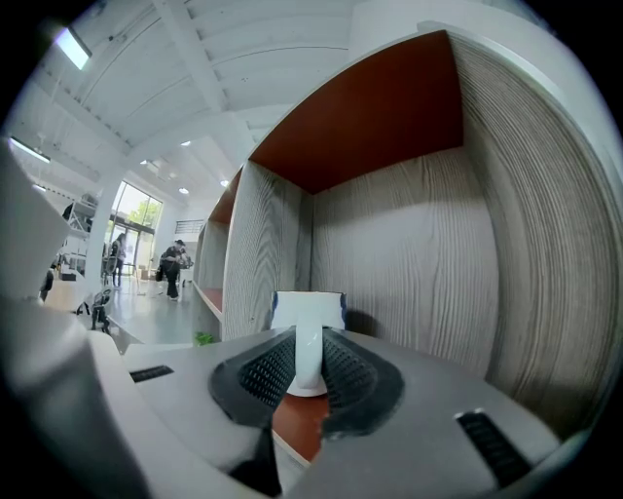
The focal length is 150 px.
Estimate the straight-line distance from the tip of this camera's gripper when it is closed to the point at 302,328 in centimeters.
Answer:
0.7

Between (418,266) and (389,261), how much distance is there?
32 millimetres

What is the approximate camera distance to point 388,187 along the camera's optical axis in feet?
0.548

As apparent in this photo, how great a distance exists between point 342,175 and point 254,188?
0.126 meters

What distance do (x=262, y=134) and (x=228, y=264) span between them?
7.211ft

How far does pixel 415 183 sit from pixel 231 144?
2135 mm

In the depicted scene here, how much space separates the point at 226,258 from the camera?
156mm

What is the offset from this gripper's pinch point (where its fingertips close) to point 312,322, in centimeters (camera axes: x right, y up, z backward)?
(0.8, -0.1, 0.1)

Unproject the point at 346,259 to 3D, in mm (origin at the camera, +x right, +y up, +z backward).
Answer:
(47, -13, -203)

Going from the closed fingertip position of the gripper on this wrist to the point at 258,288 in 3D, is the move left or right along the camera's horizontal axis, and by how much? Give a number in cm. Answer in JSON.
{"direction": "left", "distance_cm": 6.1}

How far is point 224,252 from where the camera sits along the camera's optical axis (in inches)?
16.30

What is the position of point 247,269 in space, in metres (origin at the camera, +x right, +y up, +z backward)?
(-0.078, -0.023, -0.168)

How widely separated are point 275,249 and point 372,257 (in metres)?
0.129

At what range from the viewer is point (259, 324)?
0.171 meters

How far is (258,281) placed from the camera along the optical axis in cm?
17.8

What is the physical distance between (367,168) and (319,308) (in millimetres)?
187

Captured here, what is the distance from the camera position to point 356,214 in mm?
197

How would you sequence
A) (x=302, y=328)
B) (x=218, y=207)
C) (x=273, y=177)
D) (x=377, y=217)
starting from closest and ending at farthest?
(x=302, y=328), (x=377, y=217), (x=273, y=177), (x=218, y=207)

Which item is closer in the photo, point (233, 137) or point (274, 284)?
point (274, 284)

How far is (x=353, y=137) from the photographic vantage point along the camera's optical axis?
13.6 centimetres

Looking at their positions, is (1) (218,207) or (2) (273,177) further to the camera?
(1) (218,207)

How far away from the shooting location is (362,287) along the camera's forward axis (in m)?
0.180

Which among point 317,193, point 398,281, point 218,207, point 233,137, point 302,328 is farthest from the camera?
point 233,137

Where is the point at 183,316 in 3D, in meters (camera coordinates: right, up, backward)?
(-2.709, -1.377, -2.351)

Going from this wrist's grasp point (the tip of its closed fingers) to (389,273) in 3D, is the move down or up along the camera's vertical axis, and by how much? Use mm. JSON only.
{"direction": "up", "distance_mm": 27}

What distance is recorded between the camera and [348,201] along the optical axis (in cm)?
20.7

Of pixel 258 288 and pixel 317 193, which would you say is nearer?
pixel 258 288
